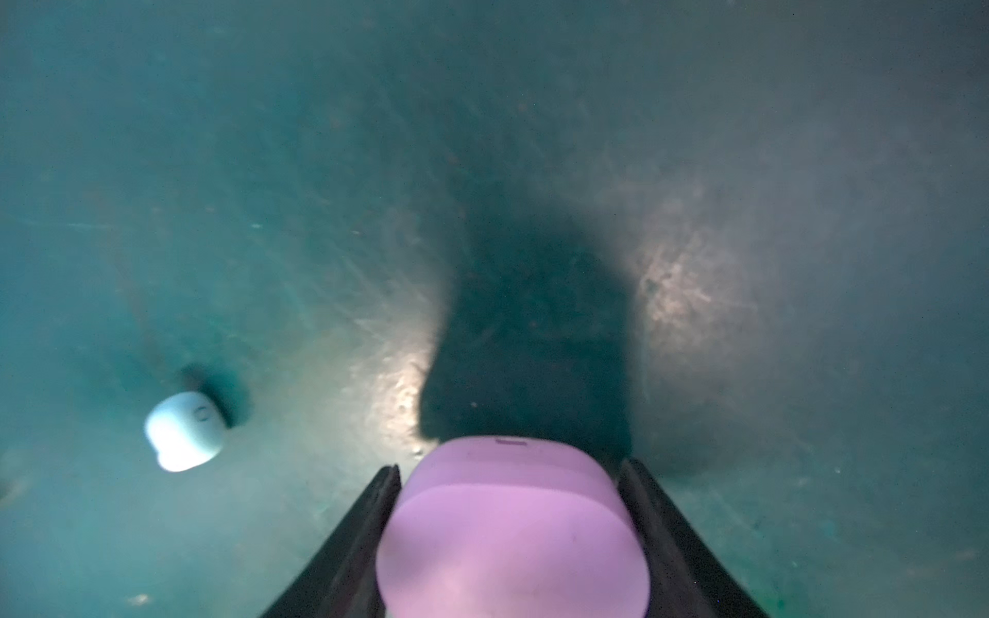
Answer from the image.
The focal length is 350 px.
Query: Should the robot move its gripper left or right to get away from the earbud at (184, 430)?
Result: Right
Query: Compared to the lilac-pink charging case at (514, 534), does the earbud at (184, 430) lie to the left or the right in this wrist-camera image?
Result: Left
